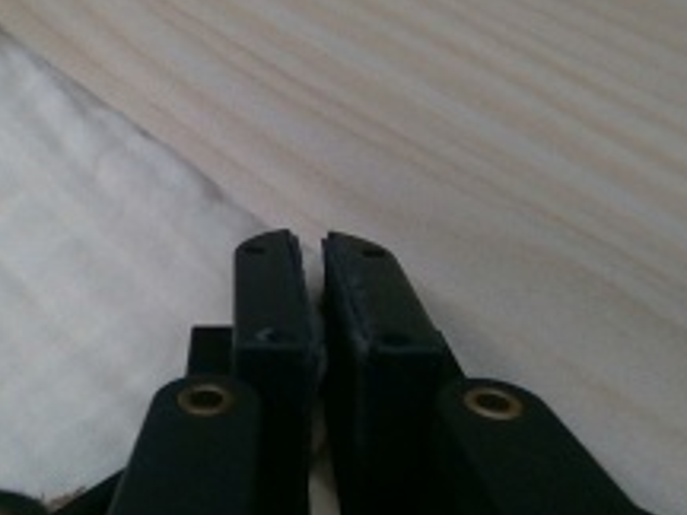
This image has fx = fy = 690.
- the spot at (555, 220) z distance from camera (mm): 128
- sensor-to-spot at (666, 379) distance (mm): 116
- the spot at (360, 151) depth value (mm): 132
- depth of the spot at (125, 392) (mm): 107
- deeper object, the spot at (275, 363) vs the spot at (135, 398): spot at (135, 398)
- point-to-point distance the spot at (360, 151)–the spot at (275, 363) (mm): 67
